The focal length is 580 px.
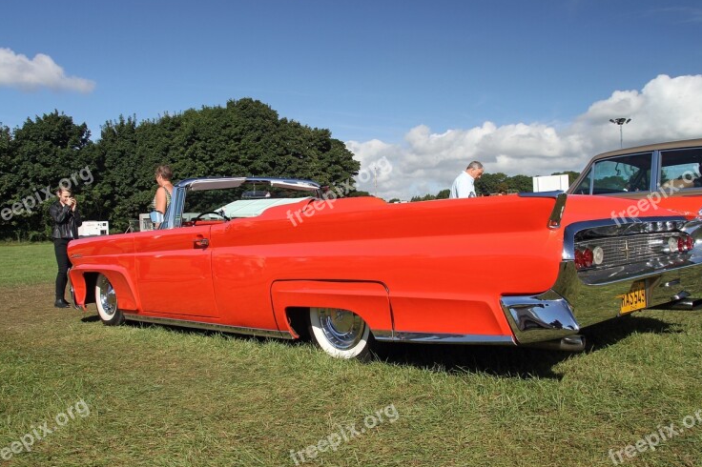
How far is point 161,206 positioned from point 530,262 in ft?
13.9

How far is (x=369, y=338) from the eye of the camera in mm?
3718

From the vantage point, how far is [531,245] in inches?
112

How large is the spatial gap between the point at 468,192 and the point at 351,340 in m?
4.54

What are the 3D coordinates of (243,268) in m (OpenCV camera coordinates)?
(-0.76, 0.25, 4.15)

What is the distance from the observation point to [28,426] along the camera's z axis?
3.01 meters

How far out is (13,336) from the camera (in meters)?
5.57

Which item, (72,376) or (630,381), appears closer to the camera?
(630,381)

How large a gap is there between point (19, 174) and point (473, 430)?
46.5 m

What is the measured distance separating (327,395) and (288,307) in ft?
2.98

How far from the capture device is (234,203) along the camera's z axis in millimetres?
5098

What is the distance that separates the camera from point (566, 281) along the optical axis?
286cm

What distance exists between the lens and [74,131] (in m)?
45.4

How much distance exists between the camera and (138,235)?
5.22m

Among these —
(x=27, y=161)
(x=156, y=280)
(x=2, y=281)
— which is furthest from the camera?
(x=27, y=161)

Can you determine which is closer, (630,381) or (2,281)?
(630,381)

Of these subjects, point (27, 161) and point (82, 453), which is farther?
point (27, 161)

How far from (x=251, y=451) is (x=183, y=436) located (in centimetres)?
42

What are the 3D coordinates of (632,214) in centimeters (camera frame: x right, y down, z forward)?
(170, -11, 348)

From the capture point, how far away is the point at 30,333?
18.9 ft

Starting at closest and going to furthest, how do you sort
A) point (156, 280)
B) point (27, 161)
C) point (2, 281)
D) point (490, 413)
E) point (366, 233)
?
point (490, 413) < point (366, 233) < point (156, 280) < point (2, 281) < point (27, 161)

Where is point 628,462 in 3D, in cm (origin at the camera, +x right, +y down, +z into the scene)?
(108, 89, 226)

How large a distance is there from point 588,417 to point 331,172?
4730 cm
